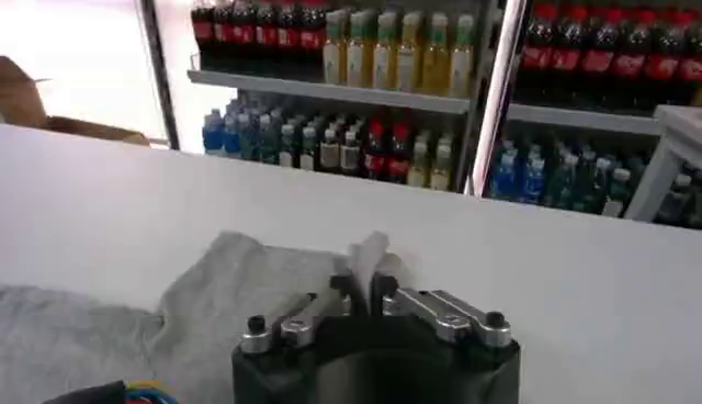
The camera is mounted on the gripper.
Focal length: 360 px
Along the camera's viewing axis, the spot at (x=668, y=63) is 0.8 metres out.
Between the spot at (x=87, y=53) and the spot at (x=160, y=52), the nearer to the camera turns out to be the spot at (x=160, y=52).
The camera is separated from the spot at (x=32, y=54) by 2.1 metres.
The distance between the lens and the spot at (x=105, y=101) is 2.0 metres.
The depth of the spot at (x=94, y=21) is 1.9 metres.
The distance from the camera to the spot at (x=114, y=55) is 2.0 metres.
